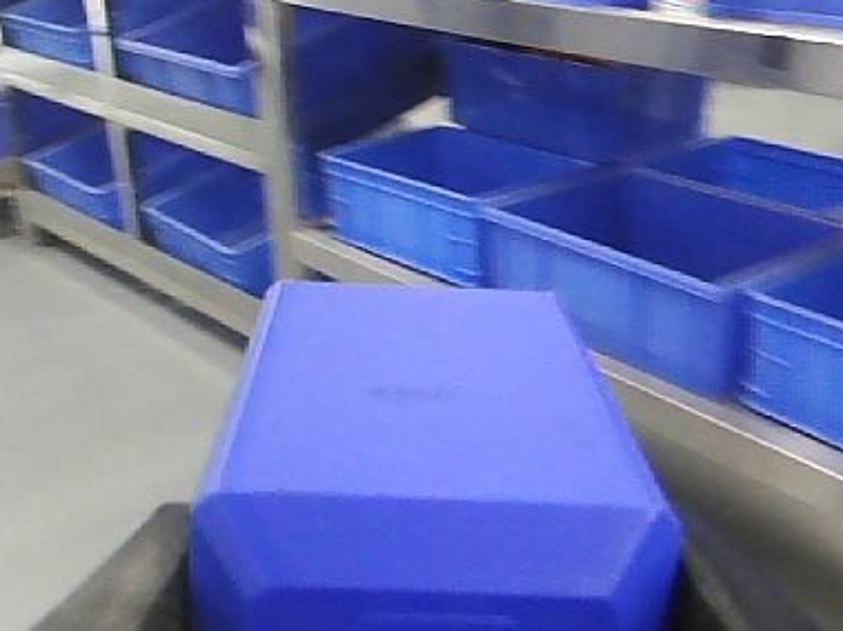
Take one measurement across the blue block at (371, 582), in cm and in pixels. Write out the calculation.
Physical size ≈ 4.5 cm
Endpoints: (192, 582), (670, 582)
Size in the image = 670 - 192 = 478 px
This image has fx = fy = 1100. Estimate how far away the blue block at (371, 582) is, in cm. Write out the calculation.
Distance = focal length · physical size / size in the image = 1100 · 4.5 / 478 = 10.4 cm
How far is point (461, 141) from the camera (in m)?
2.207
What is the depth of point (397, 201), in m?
1.930
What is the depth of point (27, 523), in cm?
193.0
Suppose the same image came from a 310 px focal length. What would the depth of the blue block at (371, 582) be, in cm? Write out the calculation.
Distance = focal length · physical size / size in the image = 310 · 4.5 / 478 = 2.9 cm
